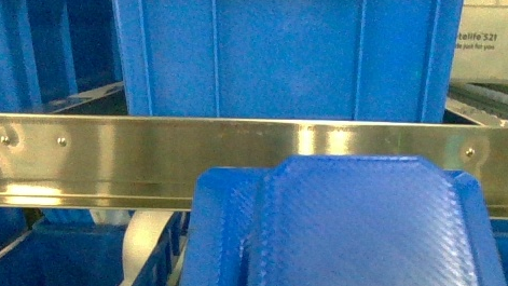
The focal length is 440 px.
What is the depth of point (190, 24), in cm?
39.7
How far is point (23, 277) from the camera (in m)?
1.015
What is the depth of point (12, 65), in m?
0.425
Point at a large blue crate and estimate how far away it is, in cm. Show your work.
Location: (303, 33)
Opposite edges: (118, 28), (455, 37)
Apparent size = √((455 - 118)² + (37 - 28)²) = 337 px
Physical size ≈ 31.3 cm
Depth = focal length × physical size / apparent size = 440 × 31.3 / 337 = 40.9 cm
